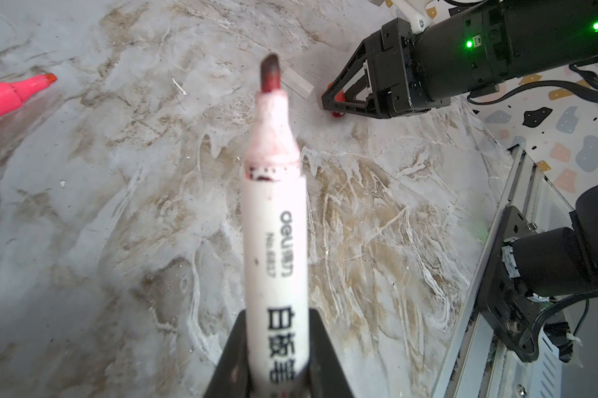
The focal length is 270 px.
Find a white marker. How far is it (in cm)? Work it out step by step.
Position in the image: (273, 183)
Opposite edges: (243, 229), (306, 227)
Span in the image = √((306 - 243)² + (229 - 227)²) = 63 px
Actual span ≈ 1.5 cm
Depth = focal length · actual span / span in the image = 270 · 1.5 / 63 = 6.4 cm
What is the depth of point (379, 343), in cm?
21.4
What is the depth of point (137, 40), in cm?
23.3
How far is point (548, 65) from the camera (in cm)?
17.5
